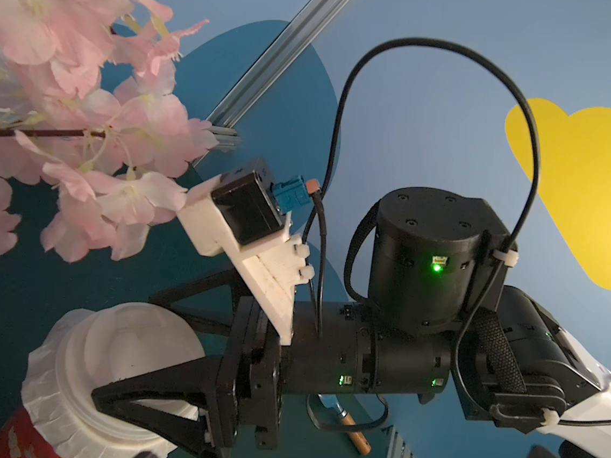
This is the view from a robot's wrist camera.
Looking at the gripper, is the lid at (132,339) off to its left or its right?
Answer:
Left
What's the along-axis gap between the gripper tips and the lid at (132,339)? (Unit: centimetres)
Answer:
12.1 cm
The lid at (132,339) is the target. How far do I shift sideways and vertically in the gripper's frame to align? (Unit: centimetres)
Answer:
13.9 cm to the left and 7.4 cm down
